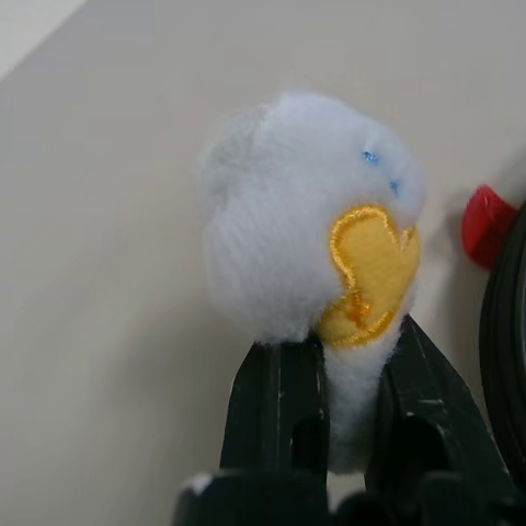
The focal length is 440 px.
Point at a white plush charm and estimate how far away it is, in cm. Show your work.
Position in the image: (315, 191)
Edges: (209, 273), (410, 289)
Apparent size = sqrt((410 - 209)**2 + (289 - 273)**2) = 202 px
Real size ~ 3.3 cm
Depth = focal length * real size / apparent size = 440 * 3.3 / 202 = 7.2 cm
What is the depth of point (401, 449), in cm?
6.4
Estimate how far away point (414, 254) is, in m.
0.075
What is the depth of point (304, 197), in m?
0.069
